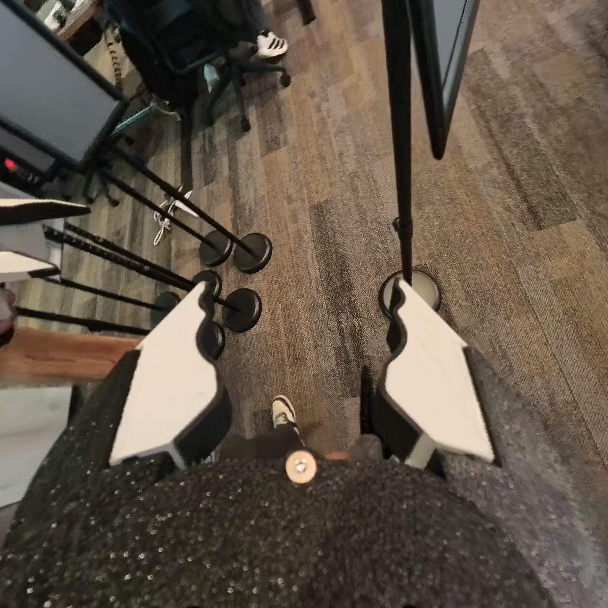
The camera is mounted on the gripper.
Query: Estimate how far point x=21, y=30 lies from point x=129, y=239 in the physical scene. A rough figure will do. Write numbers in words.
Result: One hundred sixty centimetres.
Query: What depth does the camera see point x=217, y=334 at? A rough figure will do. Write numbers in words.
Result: One hundred thirty-nine centimetres.
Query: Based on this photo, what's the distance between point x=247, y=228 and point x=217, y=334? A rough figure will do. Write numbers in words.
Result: Sixty-five centimetres.
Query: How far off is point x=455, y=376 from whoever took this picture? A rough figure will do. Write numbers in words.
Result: Eight centimetres.
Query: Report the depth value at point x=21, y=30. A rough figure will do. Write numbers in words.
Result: Fifty-five centimetres.
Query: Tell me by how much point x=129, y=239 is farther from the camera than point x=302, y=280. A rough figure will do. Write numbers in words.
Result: Sixty-seven centimetres.
